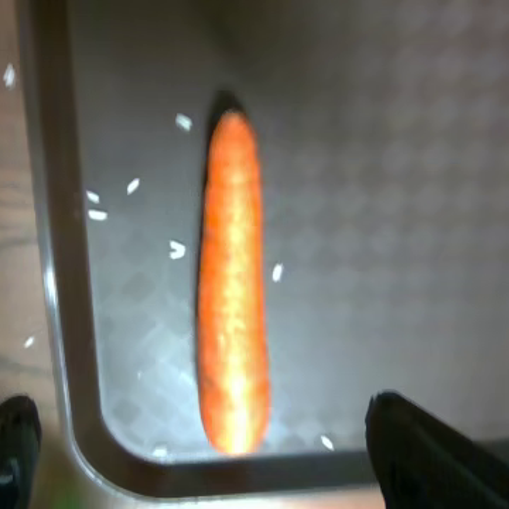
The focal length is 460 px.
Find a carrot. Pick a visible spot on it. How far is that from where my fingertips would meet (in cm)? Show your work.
Where the fingertips would meet: pixel (199, 417), depth: about 9.5 cm
Carrot: pixel (233, 383), depth: about 18.1 cm
Ahead = object depth - fingertip depth = 18.1 - 9.5 = 8.6 cm
Right of the fingertips: about 1.3 cm
Down from the fingertips: about 1.7 cm
Distance = sqrt(ahead^2 + right^2 + down^2) = sqrt(8.6^2 + 1.3^2 + 1.7^2) = 8.9 cm
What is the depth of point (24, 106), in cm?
16.8
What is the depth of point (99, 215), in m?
0.181
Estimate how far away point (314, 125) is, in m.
0.179
